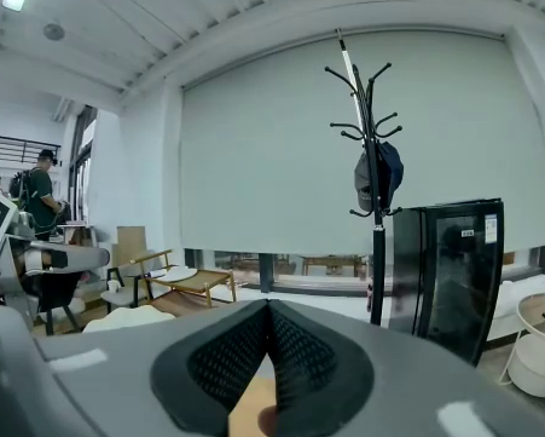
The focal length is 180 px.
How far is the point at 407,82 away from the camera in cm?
92.6

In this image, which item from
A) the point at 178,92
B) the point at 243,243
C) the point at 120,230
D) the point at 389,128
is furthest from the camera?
the point at 120,230

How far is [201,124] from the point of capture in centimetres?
158.9

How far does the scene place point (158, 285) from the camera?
1410mm

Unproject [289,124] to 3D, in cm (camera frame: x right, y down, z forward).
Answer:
(12.8, -70.9, 127.8)

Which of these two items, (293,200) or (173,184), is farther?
(173,184)

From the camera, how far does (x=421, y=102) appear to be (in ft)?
2.980

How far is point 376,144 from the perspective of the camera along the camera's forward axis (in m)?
0.661

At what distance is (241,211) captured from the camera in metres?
1.461

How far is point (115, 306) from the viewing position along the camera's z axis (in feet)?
3.595

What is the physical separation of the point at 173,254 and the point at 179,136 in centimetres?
121.2

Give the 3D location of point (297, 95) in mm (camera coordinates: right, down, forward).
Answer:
(197, -949, 1240)

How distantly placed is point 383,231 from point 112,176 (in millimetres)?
2917

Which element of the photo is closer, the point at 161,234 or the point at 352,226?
the point at 352,226

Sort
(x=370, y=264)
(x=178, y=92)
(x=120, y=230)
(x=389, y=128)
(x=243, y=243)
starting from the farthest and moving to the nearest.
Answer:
(x=120, y=230), (x=178, y=92), (x=243, y=243), (x=370, y=264), (x=389, y=128)

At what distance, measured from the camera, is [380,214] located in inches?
26.61

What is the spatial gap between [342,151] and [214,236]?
4.059ft

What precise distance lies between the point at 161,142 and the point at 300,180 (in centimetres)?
138.1

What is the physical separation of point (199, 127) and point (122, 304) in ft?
5.507

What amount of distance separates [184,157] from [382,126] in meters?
1.744

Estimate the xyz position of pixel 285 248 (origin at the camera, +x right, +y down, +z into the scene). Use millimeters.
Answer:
(98, 224, 1339)

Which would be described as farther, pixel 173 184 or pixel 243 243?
pixel 173 184

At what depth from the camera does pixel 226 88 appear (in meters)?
1.472
